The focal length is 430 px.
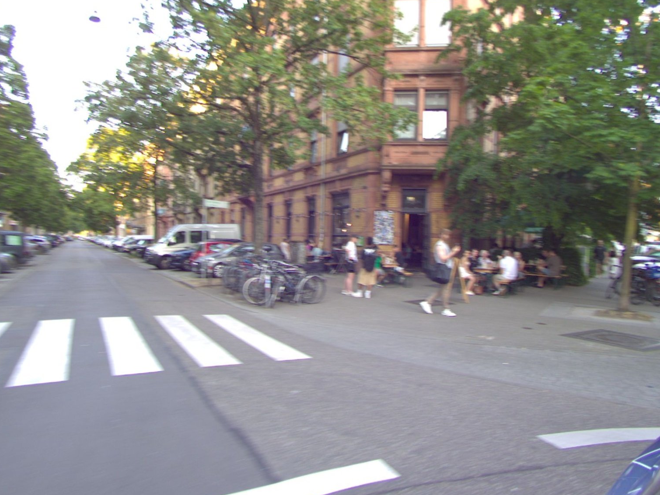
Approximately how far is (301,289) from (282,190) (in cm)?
1616

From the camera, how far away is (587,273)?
714 inches

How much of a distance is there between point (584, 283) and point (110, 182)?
106 ft

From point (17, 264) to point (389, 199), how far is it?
58.2ft

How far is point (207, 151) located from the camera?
1580 centimetres

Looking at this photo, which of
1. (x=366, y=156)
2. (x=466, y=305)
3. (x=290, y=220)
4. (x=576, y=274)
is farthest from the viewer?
(x=290, y=220)

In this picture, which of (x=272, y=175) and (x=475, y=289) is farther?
(x=272, y=175)

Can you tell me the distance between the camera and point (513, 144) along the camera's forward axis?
14.9 m

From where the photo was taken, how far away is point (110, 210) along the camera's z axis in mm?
63692

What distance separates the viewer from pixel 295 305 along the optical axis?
10235 millimetres

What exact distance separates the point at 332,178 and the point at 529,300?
455 inches

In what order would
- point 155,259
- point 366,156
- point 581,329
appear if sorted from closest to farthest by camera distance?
1. point 581,329
2. point 366,156
3. point 155,259

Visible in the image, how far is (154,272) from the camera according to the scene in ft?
66.2

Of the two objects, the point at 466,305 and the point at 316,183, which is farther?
the point at 316,183

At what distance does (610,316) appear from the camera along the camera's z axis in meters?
9.89

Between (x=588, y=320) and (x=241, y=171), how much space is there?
538 inches

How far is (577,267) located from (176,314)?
1482 centimetres

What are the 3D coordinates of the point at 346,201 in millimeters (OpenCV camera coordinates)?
(880, -2390, 23743)

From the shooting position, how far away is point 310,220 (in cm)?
2368

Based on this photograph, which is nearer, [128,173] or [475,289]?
[475,289]

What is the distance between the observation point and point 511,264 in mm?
12895

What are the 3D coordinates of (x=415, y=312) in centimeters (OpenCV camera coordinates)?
(183, 136, 954)

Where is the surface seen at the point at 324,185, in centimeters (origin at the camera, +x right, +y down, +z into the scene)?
(-30, -302, 2187)
